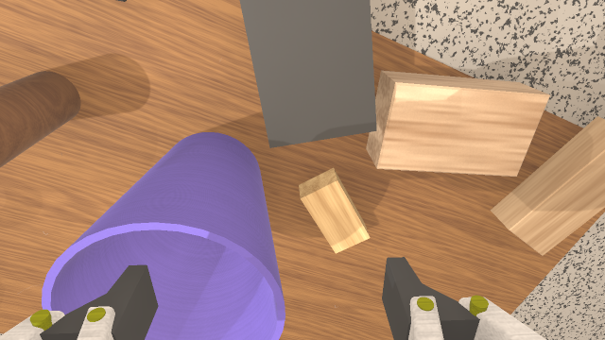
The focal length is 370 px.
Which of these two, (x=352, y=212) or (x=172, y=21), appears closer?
(x=172, y=21)

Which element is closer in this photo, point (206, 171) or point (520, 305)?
point (206, 171)

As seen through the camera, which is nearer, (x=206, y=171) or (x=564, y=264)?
(x=206, y=171)

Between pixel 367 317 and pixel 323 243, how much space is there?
0.300 ft

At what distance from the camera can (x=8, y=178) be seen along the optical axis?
9.07 inches

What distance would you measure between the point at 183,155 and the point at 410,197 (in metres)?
0.16

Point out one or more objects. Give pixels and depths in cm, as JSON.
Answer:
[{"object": "cylinder", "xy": [34, 110], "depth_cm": 17.2}, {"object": "block", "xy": [312, 67], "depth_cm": 15.7}, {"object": "cup", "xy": [181, 263], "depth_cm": 21.0}]

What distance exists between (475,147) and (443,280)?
13.7cm

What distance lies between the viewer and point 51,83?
19.2cm

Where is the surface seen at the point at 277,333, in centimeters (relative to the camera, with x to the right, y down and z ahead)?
(-1.0, 6.6, 14.7)

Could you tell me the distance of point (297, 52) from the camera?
0.506ft

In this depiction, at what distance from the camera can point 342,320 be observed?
1.023 feet

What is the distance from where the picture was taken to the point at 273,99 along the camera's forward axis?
16.3 centimetres

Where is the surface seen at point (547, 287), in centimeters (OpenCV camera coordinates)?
(21.0, 10.1, 31.3)

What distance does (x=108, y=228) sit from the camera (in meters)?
0.12

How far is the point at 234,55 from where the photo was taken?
8.10 inches

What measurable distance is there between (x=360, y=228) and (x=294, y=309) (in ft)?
0.34

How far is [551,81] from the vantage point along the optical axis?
228 mm
